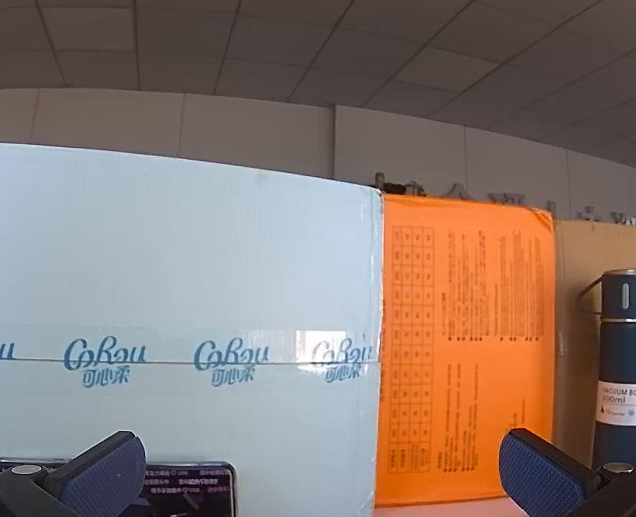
Between the phone seen at column 190, row 505 and pixel column 468, row 90, which is nearer the lens? Answer in a sentence.
The phone seen at column 190, row 505 is closer to the camera.
does the bottle seen at column 627, row 370 sit closer to the lens than the pale blue box seen at column 66, row 340 does
no
Depth-wise, the orange box seen at column 465, row 355 or pixel column 186, row 105: which comes first? Tell me briefly.
The orange box seen at column 465, row 355.
